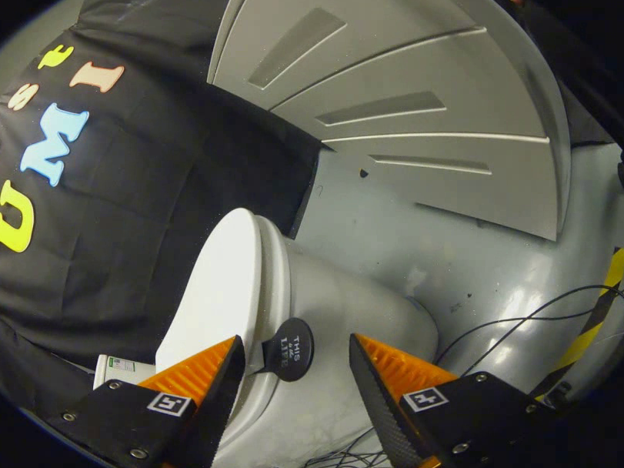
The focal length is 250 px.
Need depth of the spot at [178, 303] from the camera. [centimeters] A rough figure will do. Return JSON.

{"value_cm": 96}

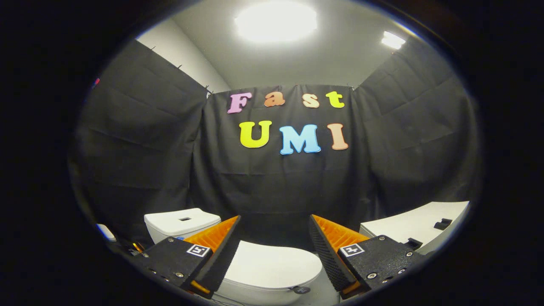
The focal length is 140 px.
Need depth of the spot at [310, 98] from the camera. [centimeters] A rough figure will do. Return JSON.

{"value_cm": 135}

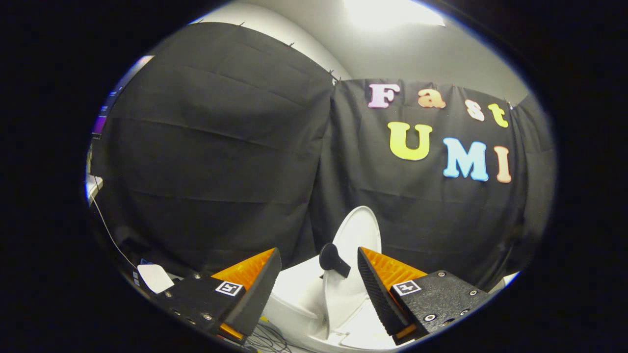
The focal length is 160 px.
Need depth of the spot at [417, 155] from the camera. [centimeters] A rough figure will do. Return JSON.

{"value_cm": 91}

